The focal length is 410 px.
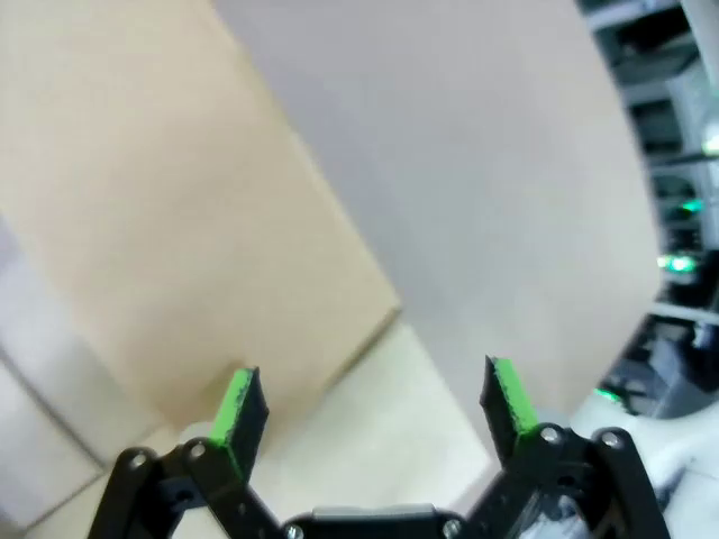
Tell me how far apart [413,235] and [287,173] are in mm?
175

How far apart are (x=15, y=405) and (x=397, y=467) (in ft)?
0.852

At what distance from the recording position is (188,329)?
141 mm

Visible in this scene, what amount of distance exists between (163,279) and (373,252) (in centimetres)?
19.6

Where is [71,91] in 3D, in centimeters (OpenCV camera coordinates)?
(-10.6, -6.9, 11.3)

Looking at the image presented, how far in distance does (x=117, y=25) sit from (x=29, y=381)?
0.765 ft

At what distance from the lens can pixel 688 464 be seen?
0.390m

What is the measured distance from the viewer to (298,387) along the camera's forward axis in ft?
0.552

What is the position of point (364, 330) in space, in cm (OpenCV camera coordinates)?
(0.2, 2.5, 19.1)

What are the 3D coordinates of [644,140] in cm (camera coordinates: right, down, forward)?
(99.3, -47.8, 113.4)

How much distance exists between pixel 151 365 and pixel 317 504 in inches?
4.78

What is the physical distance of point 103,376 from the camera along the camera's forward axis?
0.772 ft

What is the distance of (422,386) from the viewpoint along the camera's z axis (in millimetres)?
213

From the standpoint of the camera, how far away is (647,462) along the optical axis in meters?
0.435

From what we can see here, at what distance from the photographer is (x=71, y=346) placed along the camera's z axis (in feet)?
0.736

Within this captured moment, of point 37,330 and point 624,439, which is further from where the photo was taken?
point 37,330

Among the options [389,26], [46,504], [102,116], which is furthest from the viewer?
[389,26]

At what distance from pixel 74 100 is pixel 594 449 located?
201 millimetres

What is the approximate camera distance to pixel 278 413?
0.533ft

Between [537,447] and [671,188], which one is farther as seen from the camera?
[671,188]

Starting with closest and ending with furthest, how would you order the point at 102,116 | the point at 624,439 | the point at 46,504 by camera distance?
the point at 624,439
the point at 102,116
the point at 46,504

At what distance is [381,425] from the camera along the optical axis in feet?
0.673
